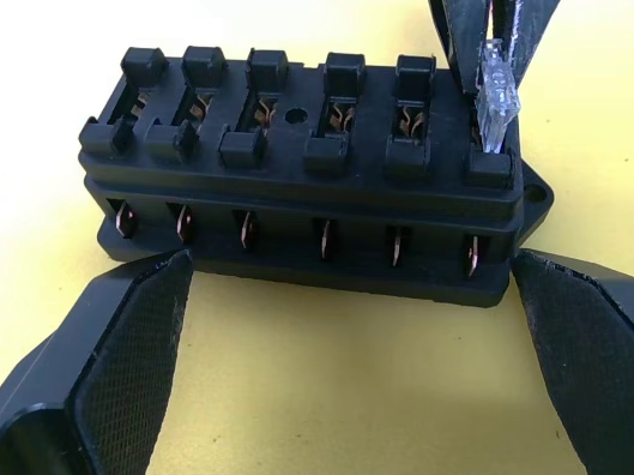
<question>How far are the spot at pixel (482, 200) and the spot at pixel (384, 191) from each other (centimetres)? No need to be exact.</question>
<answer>That's roughly 2 centimetres.</answer>
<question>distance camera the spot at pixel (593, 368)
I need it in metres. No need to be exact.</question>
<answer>The spot at pixel (593, 368) sits about 0.08 metres away.</answer>
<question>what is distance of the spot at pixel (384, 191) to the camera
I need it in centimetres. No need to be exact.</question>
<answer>Close to 9 centimetres.</answer>
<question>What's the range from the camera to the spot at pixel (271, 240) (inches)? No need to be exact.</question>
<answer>Depth: 4 inches.</answer>
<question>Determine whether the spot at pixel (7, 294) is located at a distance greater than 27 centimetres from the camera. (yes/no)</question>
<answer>No</answer>
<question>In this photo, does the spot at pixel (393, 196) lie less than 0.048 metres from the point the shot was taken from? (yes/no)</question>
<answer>No</answer>
